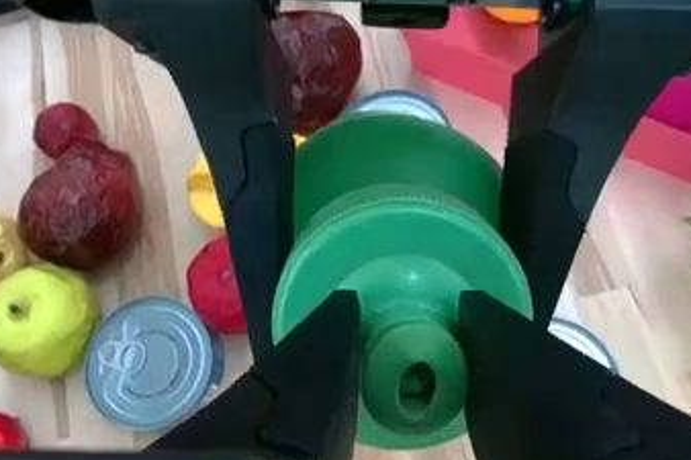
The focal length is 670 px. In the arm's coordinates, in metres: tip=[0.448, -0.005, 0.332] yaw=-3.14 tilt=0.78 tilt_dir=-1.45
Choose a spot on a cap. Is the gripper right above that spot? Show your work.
Cap: pixel (411, 324)
Going straight down, the gripper lands at: (410, 316)
Error right in the image: about 0.000 m
Error up in the image: about -0.004 m
Image right, in the arm's axes = (cos(yaw), sin(yaw)) = (cos(-3.14), sin(-3.14)) = (-1.000, -0.002)
Image up, in the arm's axes = (-sin(yaw), cos(yaw)) = (0.002, -1.000)
Move = error right * image right + error up * image up = 0.000 * (-1.000, -0.002) + (-0.004) * (0.002, -1.000) = (0.000, 0.004) m
New position = tip + move = (0.448, -0.005) + (0.000, 0.004) = (0.448, -0.001) m
Distance to move = sqrt(0.000^2 + 0.004^2) = 0.004 m
Lined up (within 0.02 m)? 0.004 < 0.02, so yes
